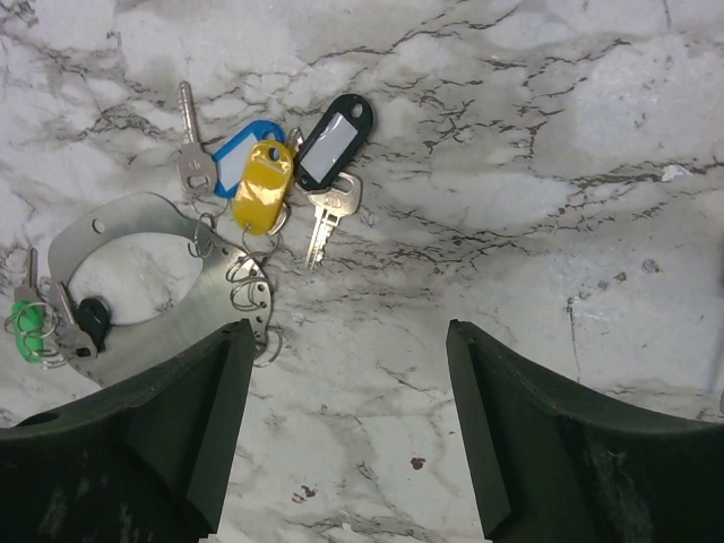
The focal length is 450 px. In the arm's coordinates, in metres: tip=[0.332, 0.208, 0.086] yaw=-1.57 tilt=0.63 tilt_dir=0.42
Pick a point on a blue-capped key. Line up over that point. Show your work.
Blue-capped key: at (232, 157)
Going straight down, the gripper lands at: (395, 273)
Offset right in the image ≈ -0.080 m
Offset up in the image ≈ 0.054 m
Image right, in the arm's axes = (cos(yaw), sin(yaw)) = (cos(-1.57), sin(-1.57)) = (0.001, -1.000)
Image up, in the arm's axes = (-sin(yaw), cos(yaw)) = (1.000, 0.001)
Move = offset right × image right + offset up × image up = -0.080 × (0.001, -1.000) + 0.054 × (1.000, 0.001) = (0.054, 0.080) m
New position = tip + move = (0.332, 0.208) + (0.054, 0.080) = (0.386, 0.288) m
Length of the move = √(0.054² + 0.080²) = 0.097 m
Already lined up (within 0.02 m)? 0.097 ≥ 0.02, so no
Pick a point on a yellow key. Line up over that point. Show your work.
Yellow key: at (265, 183)
Going straight down, the gripper lands at: (395, 273)
Offset right in the image ≈ -0.060 m
Offset up in the image ≈ 0.042 m
Image right, in the arm's axes = (cos(yaw), sin(yaw)) = (cos(-1.57), sin(-1.57)) = (0.001, -1.000)
Image up, in the arm's axes = (-sin(yaw), cos(yaw)) = (1.000, 0.001)
Move = offset right × image right + offset up × image up = -0.060 × (0.001, -1.000) + 0.042 × (1.000, 0.001) = (0.042, 0.060) m
New position = tip + move = (0.332, 0.208) + (0.042, 0.060) = (0.374, 0.268) m
Length of the move = √(0.042² + 0.060²) = 0.073 m
Already lined up (within 0.02 m)? 0.073 ≥ 0.02, so no
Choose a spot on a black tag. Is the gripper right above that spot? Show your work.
Black tag: at (345, 125)
Going straight down, the gripper lands at: (395, 273)
Offset right in the image ≈ -0.020 m
Offset up in the image ≈ 0.068 m
Image right, in the arm's axes = (cos(yaw), sin(yaw)) = (cos(-1.57), sin(-1.57)) = (0.001, -1.000)
Image up, in the arm's axes = (-sin(yaw), cos(yaw)) = (1.000, 0.001)
Move = offset right × image right + offset up × image up = -0.020 × (0.001, -1.000) + 0.068 × (1.000, 0.001) = (0.068, 0.020) m
New position = tip + move = (0.332, 0.208) + (0.068, 0.020) = (0.400, 0.228) m
Length of the move = √(0.068² + 0.020²) = 0.071 m
Lined up (within 0.02 m)? 0.071 ≥ 0.02, so no
